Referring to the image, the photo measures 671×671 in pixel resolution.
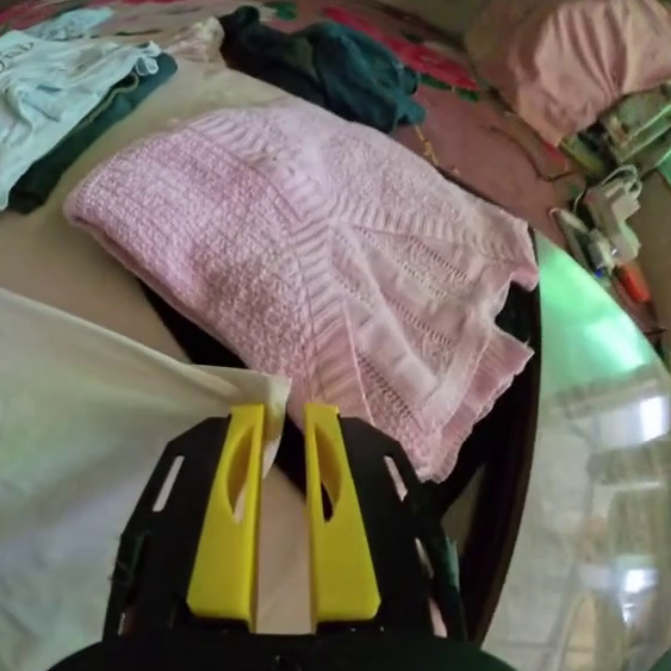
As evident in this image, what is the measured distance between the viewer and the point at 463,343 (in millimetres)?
230

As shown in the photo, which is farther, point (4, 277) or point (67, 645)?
point (4, 277)

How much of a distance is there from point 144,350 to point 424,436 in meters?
0.19

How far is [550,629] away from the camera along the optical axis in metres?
0.17

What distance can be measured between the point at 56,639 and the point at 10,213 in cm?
35.3

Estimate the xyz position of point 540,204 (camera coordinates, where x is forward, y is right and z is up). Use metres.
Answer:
(0.616, 0.420, 0.284)

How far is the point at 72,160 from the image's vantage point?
0.24 metres

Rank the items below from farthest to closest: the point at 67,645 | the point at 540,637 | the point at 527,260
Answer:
the point at 527,260 > the point at 540,637 > the point at 67,645

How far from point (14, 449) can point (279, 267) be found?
0.690 feet

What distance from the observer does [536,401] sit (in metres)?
0.23

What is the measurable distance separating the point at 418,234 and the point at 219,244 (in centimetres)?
15.8

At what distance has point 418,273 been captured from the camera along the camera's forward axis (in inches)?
9.96

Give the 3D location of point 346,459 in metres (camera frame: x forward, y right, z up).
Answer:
(0.089, 0.004, -0.034)

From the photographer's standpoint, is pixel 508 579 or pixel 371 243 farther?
pixel 371 243

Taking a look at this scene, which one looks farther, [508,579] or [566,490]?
[566,490]

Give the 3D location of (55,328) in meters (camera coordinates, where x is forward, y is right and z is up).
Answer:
(0.186, -0.195, 0.016)

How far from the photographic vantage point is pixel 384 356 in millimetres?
197

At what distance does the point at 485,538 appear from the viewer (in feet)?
0.67

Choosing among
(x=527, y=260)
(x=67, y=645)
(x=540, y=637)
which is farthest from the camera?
(x=527, y=260)

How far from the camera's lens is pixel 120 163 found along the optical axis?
0.584 ft

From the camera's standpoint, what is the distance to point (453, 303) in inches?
9.71

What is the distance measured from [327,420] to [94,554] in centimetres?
17.6

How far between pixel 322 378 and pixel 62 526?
189 mm
